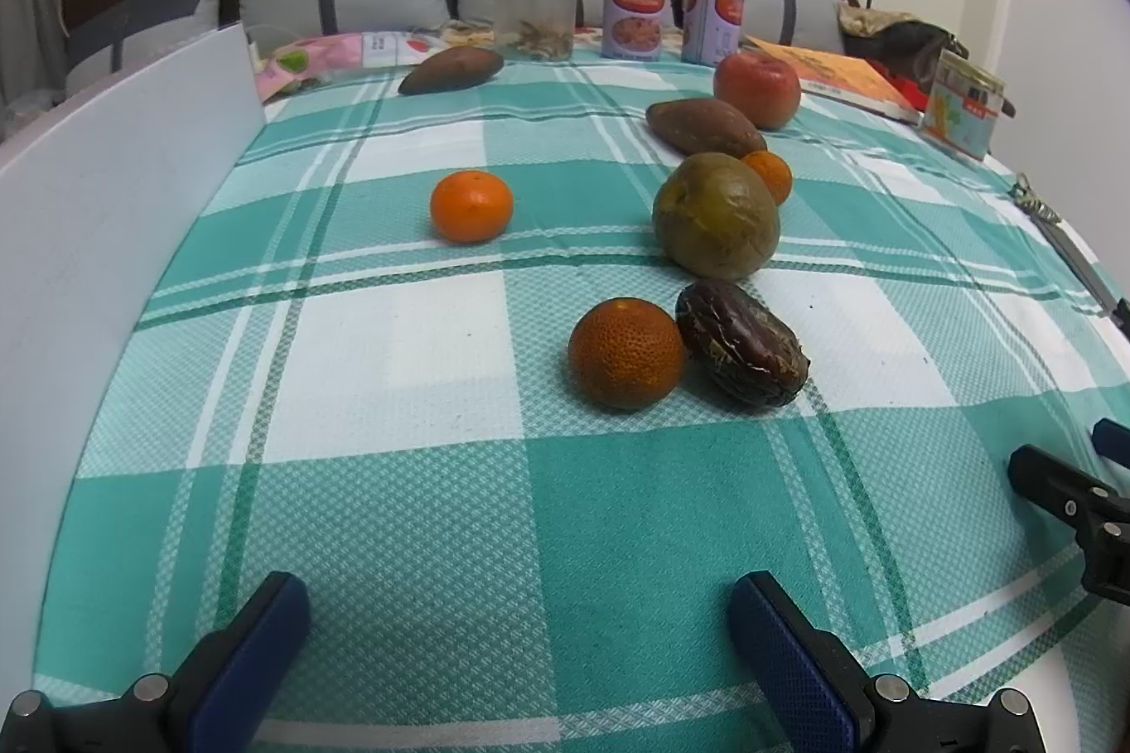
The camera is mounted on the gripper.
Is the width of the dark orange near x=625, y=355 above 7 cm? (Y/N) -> N
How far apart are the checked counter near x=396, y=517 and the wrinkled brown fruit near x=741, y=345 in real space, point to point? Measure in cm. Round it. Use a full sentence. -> Measured point to point, the checked counter near x=396, y=517 and the wrinkled brown fruit near x=741, y=345 are 10 cm apart.
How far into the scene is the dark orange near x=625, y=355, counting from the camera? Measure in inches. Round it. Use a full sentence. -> The dark orange near x=625, y=355 has a depth from the camera of 5 in.
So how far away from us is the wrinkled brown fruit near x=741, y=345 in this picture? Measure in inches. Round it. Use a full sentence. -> In this image, the depth of the wrinkled brown fruit near x=741, y=345 is roughly 5 in.
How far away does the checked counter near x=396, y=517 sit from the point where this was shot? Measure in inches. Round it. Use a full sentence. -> The checked counter near x=396, y=517 lies at roughly 5 in from the camera.
